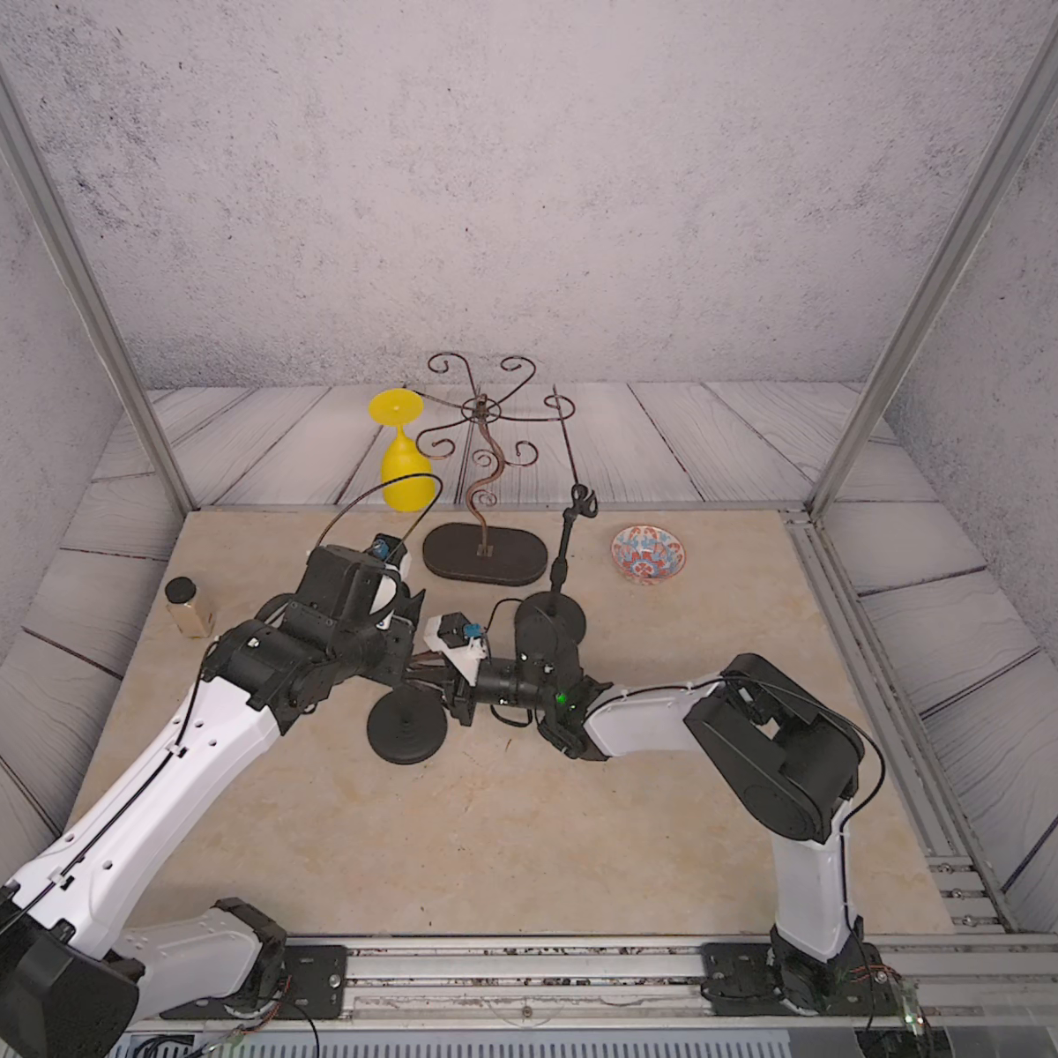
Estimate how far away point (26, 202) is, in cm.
83.3
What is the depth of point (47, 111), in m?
0.791
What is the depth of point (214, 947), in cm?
57.9
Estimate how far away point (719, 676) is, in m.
0.582
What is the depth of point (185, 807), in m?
0.448
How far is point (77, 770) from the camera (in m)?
0.923
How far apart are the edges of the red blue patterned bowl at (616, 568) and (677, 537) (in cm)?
11.4
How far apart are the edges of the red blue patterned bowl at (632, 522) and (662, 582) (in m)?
0.115
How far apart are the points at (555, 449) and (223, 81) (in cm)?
70.0
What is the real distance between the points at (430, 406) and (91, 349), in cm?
51.7
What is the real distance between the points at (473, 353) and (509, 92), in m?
0.349
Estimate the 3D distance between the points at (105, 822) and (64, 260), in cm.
79.3
